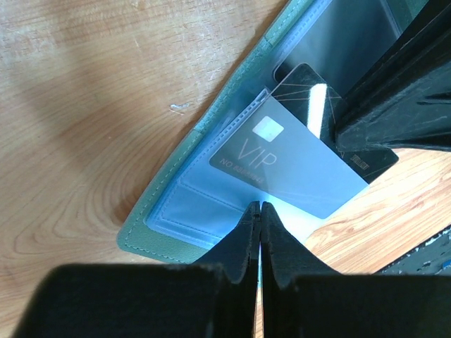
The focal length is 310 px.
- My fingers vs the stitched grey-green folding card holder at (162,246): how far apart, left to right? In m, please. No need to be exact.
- 0.04 meters left.
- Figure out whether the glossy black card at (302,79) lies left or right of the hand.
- Right.
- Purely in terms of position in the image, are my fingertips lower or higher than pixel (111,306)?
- In the image, the fingertips appear higher than pixel (111,306).
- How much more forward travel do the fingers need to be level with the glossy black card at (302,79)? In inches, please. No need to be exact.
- 1 inch.
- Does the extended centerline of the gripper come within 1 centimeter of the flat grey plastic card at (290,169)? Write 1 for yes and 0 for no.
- 0
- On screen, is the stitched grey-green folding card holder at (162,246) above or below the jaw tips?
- In the frame, the stitched grey-green folding card holder at (162,246) is below the jaw tips.
